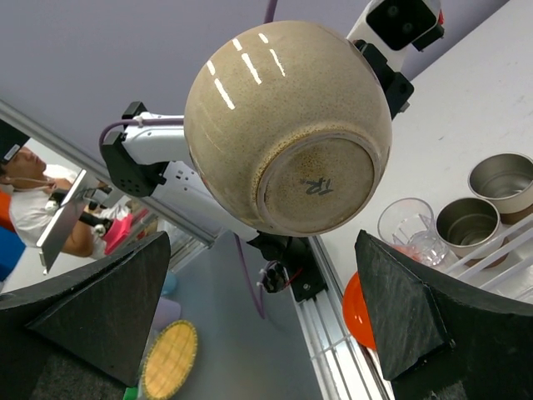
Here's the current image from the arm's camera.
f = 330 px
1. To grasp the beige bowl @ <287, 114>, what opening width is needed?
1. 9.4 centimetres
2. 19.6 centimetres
1
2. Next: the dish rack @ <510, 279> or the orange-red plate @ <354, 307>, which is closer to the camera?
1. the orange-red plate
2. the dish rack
2
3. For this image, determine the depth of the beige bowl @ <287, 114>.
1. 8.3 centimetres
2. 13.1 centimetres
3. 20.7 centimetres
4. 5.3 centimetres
2
